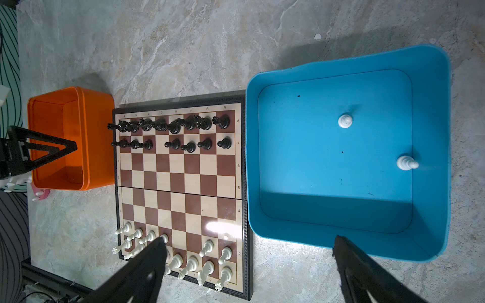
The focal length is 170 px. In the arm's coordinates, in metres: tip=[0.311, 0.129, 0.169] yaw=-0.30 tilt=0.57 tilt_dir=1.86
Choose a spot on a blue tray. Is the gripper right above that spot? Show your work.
Blue tray: pixel (432, 105)
Where the gripper would land: (285, 186)
Gap right in the image ~ 0.144 m
Gap up in the image ~ 0.089 m
Image right, in the arm's axes = (cos(yaw), sin(yaw)) = (cos(-0.30), sin(-0.30)) = (0.955, -0.296)
Image up, in the arm's axes = (-sin(yaw), cos(yaw)) = (0.296, 0.955)
Move = gap right * image right + gap up * image up = 0.144 * (0.955, -0.296) + 0.089 * (0.296, 0.955) = (0.164, 0.042) m
Target = tip + move = (0.311, 0.129) + (0.164, 0.042) = (0.475, 0.171) m
Length of the move = sqrt(0.164**2 + 0.042**2) = 0.169 m
Lined up (within 0.02 m)? 0.169 >= 0.02, so no
